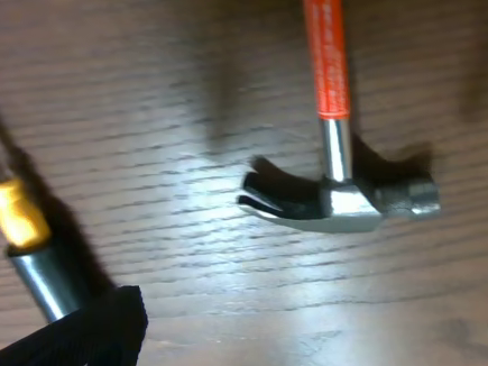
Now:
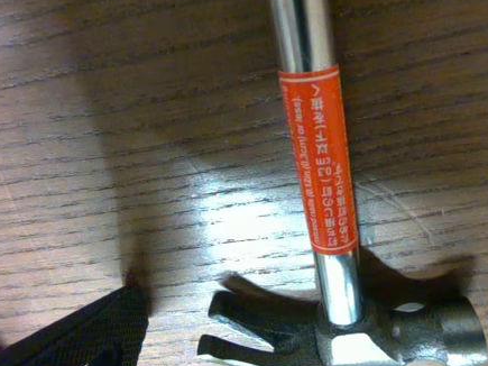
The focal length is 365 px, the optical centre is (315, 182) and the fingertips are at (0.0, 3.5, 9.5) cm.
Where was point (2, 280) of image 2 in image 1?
[87, 163]
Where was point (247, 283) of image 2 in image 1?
[270, 165]
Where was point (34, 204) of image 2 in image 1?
[122, 98]
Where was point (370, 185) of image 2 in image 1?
[358, 84]
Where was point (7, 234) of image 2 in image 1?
[97, 123]
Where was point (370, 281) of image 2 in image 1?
[359, 161]
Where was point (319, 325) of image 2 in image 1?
[322, 189]
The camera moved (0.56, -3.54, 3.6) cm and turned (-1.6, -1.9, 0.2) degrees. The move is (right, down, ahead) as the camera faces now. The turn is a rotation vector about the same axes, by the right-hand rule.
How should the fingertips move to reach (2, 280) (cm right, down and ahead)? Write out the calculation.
Same point in image 1: (87, 163)
Lens distortion: small
With the camera's turn undone = (87, 163) rotated by (1.6, 1.9, -0.2) degrees = (103, 154)
Parallax in y = 154 - 280 = -126 px
Pixels from centre = 154 - 182 = -28 px
Depth = (focal length · move down - pixels from centre · move ahead) / parallax = (365 · (-3.54) - (-28) · 3.6) / (-126) = (-1292.1 - (-100.8)) / (-126) = -1191.3 / (-126) = 9.5 cm
Right of the camera = (x - centre x) · depth / focal length = (2 - 315) · 9.5 / 365 = -8.1 cm
Down from the camera = (y - centre y) · depth / focal length = (280 - 182) · 9.5 / 365 = 2.6 cm
Offset = (right, down, depth) - fingertips = (-8.1, 2.6, 9.5) - (0.0, 3.5, 9.5) = (-8.1, -0.9, 0.0) cm
Between the fingers? no
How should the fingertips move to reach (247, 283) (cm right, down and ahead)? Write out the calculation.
Same point in image 1: (270, 165)
Lens distortion: small
With the camera's turn undone = (270, 165) rotated by (1.6, 1.9, -0.2) degrees = (282, 155)
Parallax in y = 155 - 283 = -128 px
Pixels from centre = 155 - 182 = -27 px
Depth = (focal length · move down - pixels from centre · move ahead) / parallax = (365 · (-3.54) - (-27) · 3.6) / (-128) = (-1292.1 - (-97.2)) / (-128) = -1194.9 / (-128) = 9.3 cm
Right of the camera = (x - centre x) · depth / focal length = (247 - 315) · 9.3 / 365 = -1.7 cm
Down from the camera = (y - centre y) · depth / focal length = (283 - 182) · 9.3 / 365 = 2.6 cm
Offset = (right, down, depth) - fingertips = (-1.7, 2.6, 9.3) - (0.0, 3.5, 9.5) = (-1.7, -0.9, -0.2) cm
Between the fingers? yes
